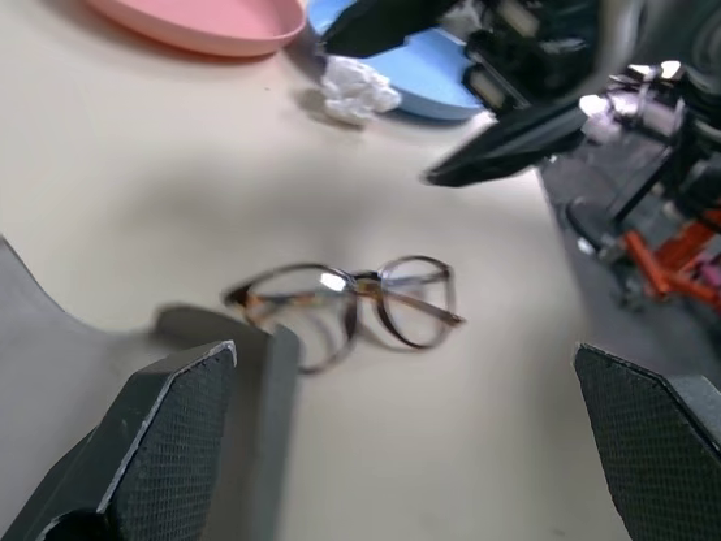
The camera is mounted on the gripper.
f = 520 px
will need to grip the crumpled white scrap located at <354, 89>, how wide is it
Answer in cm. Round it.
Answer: 6 cm.
